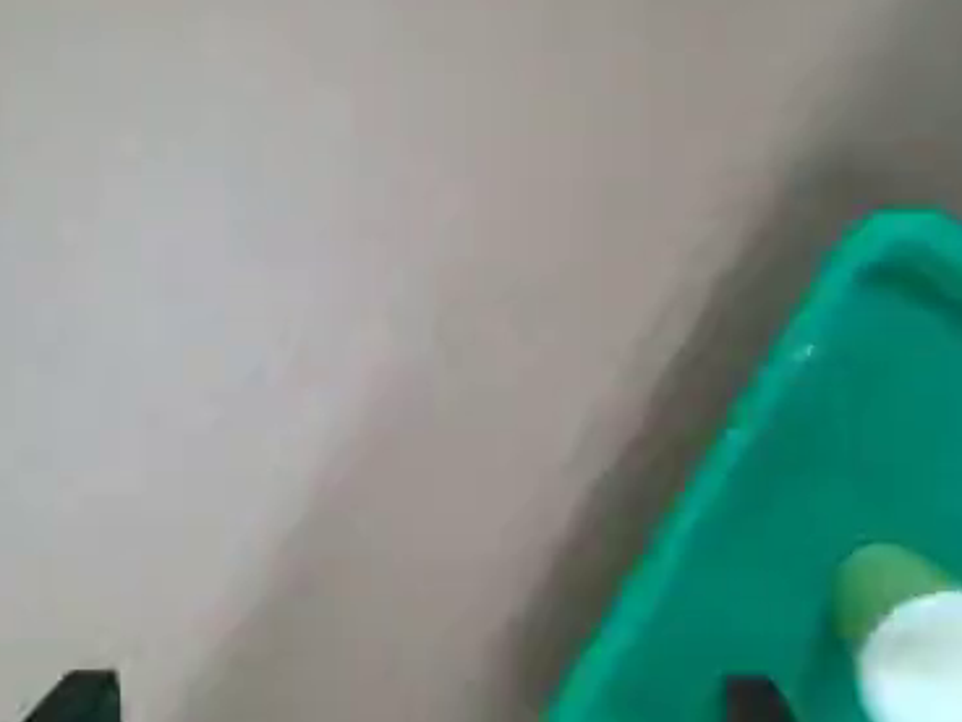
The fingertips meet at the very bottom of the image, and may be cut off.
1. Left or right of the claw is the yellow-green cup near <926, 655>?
right
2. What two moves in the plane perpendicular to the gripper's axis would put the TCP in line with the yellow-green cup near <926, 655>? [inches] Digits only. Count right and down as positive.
(7.0, 3.7)
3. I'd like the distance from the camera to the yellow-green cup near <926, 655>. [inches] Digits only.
15.4
